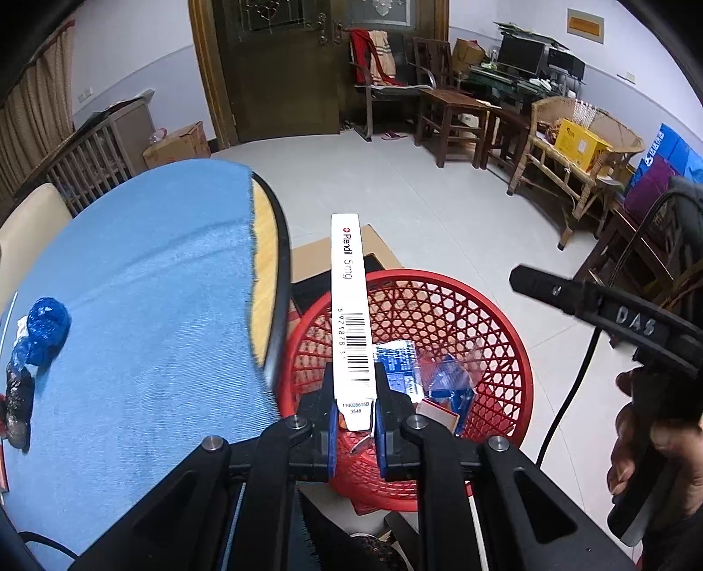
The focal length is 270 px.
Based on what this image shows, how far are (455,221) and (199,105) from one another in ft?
7.519

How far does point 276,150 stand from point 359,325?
87.15 inches

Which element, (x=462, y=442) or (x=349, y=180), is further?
(x=349, y=180)

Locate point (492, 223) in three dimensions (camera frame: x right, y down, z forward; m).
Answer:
(0.744, -0.406, 1.232)

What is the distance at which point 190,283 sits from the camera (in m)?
0.239

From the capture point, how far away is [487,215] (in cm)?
127.1

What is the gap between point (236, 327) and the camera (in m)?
0.207

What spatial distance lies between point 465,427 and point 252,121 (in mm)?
2626

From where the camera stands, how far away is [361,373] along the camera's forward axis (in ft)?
0.324

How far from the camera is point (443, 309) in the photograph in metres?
0.303

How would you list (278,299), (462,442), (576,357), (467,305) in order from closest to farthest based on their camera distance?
(462,442), (278,299), (467,305), (576,357)

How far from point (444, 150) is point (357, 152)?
24.62 inches

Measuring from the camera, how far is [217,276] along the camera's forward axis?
242mm

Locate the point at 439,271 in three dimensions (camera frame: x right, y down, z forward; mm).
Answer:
(364, -120, 1053)

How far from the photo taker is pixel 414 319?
1.099 feet

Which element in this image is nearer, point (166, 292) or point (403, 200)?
point (166, 292)

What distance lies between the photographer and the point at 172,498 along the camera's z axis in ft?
0.137

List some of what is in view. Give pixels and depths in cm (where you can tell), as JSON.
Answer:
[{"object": "long white medicine box", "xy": [352, 308], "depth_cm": 11.4}, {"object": "crumpled blue wrapper", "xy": [42, 330]}, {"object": "red mesh basket", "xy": [497, 334]}, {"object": "wicker bench", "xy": [571, 167]}, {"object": "blue-clothed table", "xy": [145, 299], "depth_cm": 23.2}]
